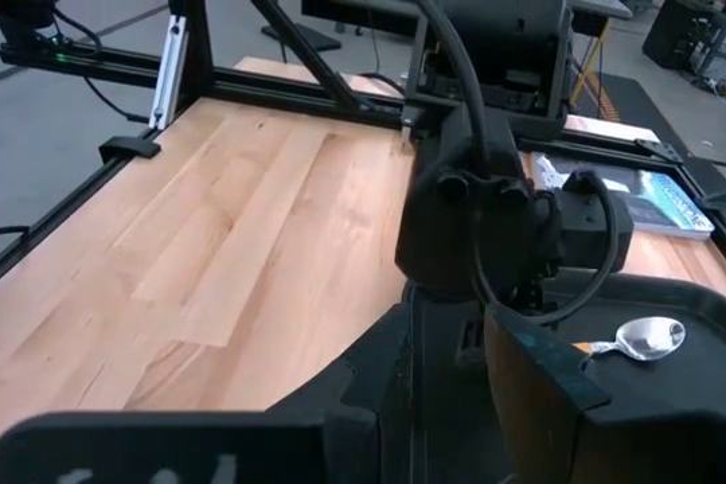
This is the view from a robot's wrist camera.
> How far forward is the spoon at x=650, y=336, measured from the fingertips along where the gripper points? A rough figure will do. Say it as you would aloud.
Two hundred fifty-four millimetres
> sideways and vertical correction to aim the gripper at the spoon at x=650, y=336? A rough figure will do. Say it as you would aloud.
Right: two hundred ten millimetres, then down: one hundred sixty-seven millimetres
